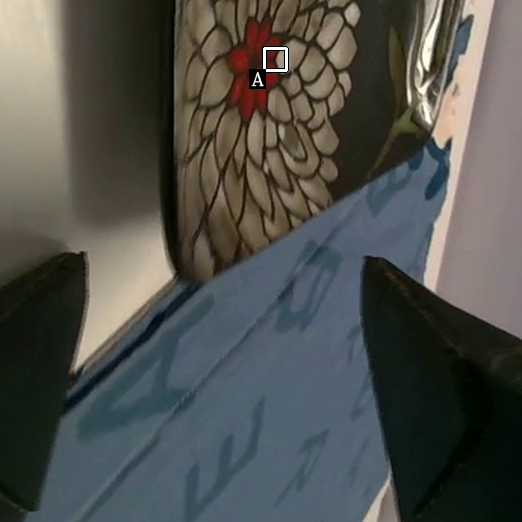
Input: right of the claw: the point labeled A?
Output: yep
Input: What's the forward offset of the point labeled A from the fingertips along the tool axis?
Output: 0.067 meters
